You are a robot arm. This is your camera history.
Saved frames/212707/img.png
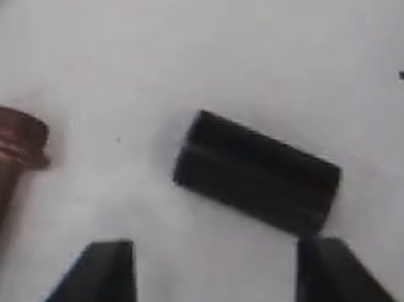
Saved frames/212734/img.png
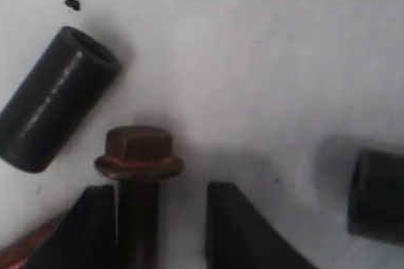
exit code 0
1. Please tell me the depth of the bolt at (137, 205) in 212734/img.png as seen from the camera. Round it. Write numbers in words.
eleven centimetres
